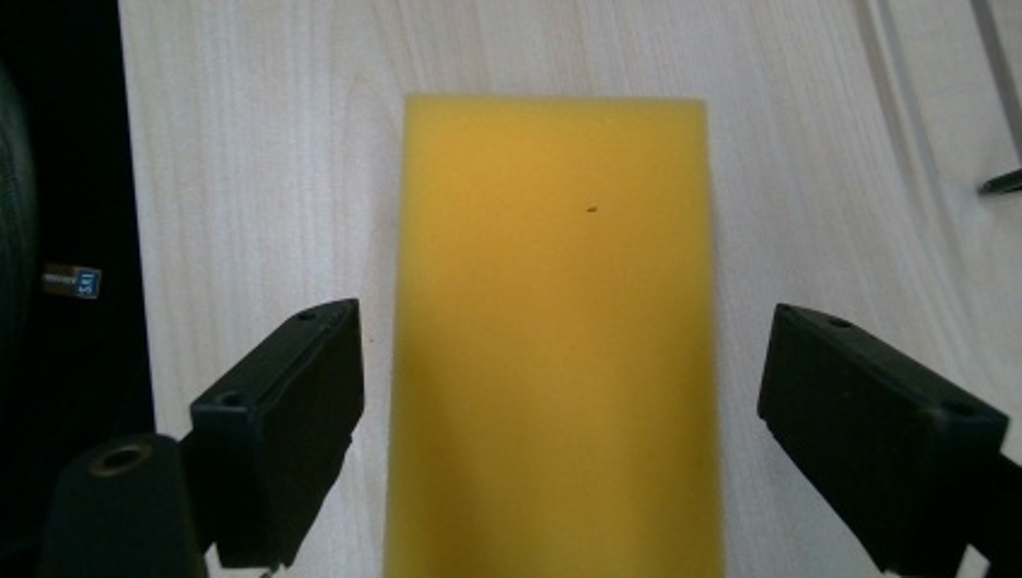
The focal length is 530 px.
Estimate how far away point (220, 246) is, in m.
0.150
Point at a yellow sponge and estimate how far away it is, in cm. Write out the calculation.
Pixel: (555, 410)
Endpoints: (396, 337), (712, 337)
Span in pixels = 712 - 396 = 316 px
Actual span ≈ 6.9 cm
Depth = focal length * actual span / span in pixels = 530 * 6.9 / 316 = 11.6 cm
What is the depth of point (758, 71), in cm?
15.7
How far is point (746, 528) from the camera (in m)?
0.140
